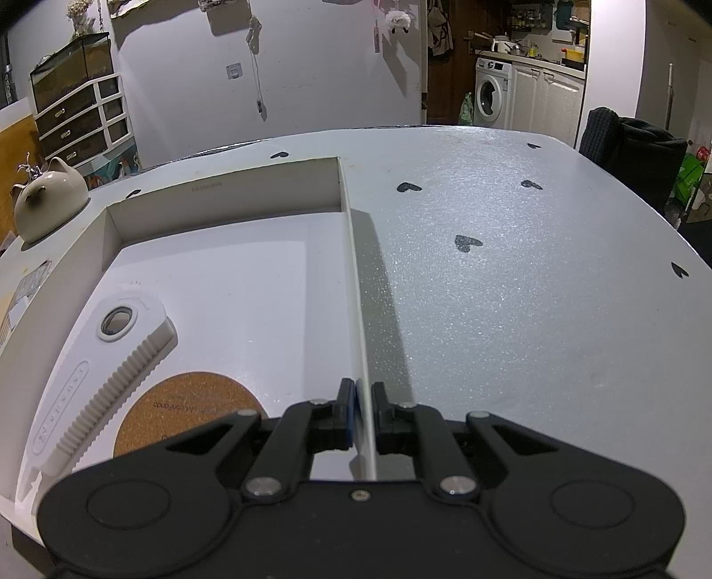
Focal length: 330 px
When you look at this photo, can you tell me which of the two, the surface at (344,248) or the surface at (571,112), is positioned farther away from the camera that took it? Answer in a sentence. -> The surface at (571,112), it's more distant.
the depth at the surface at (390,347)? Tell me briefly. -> 200 millimetres.
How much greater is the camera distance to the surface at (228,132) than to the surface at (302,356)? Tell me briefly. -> 878 millimetres more distance.
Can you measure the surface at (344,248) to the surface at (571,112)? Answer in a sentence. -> My estimate is 2099 millimetres.
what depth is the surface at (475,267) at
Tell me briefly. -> 250 millimetres.
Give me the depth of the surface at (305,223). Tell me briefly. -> Somewhere near 301 millimetres.
